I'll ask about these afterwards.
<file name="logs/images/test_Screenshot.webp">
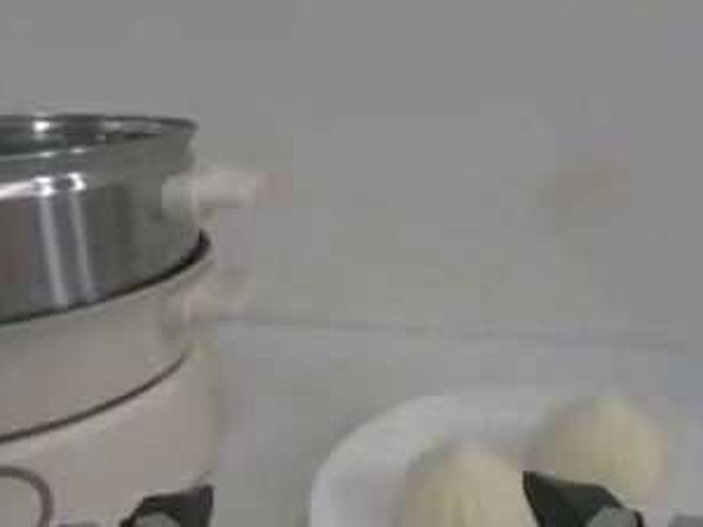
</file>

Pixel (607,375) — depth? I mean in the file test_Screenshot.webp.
652 mm
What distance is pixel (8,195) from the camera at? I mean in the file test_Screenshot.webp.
341 mm
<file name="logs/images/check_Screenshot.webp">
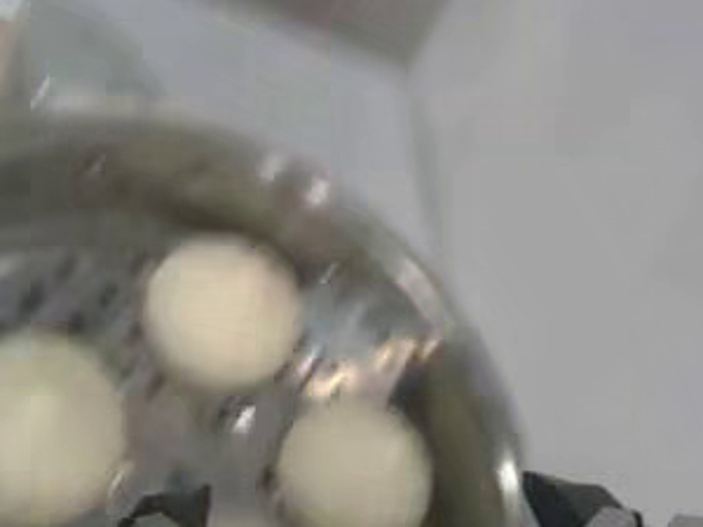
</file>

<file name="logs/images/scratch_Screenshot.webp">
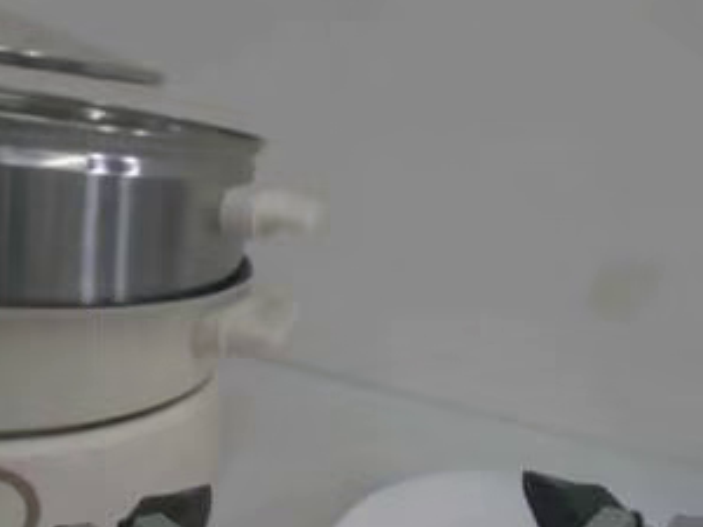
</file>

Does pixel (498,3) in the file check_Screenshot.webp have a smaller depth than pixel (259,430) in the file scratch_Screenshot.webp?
no
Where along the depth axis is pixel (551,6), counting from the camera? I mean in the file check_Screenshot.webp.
695 mm
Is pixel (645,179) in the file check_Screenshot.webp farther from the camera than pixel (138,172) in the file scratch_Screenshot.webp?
yes
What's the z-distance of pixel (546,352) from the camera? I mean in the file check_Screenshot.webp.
605 mm
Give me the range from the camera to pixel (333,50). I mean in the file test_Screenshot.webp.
704 mm
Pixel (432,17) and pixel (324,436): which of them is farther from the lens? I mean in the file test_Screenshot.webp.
pixel (432,17)
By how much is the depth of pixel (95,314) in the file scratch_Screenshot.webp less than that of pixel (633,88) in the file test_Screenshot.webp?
340 mm
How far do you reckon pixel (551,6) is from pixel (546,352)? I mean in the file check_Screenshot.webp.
309 mm
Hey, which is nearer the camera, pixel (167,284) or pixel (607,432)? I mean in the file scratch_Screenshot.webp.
pixel (167,284)
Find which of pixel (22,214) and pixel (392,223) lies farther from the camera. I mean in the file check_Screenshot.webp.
pixel (392,223)
